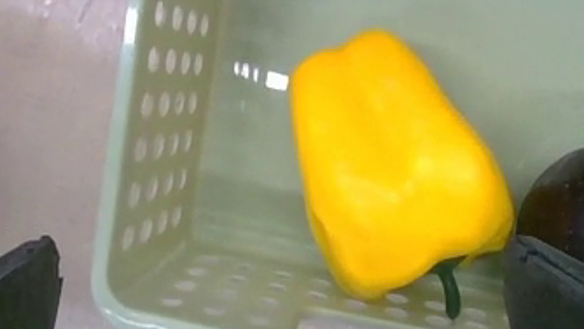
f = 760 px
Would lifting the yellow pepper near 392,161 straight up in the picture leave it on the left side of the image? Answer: no
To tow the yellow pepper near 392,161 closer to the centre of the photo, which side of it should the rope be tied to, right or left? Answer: left
